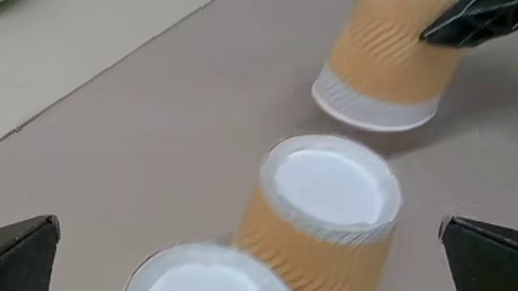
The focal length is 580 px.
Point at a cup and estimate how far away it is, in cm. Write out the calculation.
Pixel: (382, 81)
Edges: (354, 7), (458, 60)
Size in the image = √((458 − 354)² + (60 − 7)²) = 117 px
Real size ≈ 6.2 cm
Depth = focal length × real size ÷ size in the image = 580 × 6.2 ÷ 117 = 30.7 cm
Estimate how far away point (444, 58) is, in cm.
30.0
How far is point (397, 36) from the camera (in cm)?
29.1
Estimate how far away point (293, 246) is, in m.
0.199
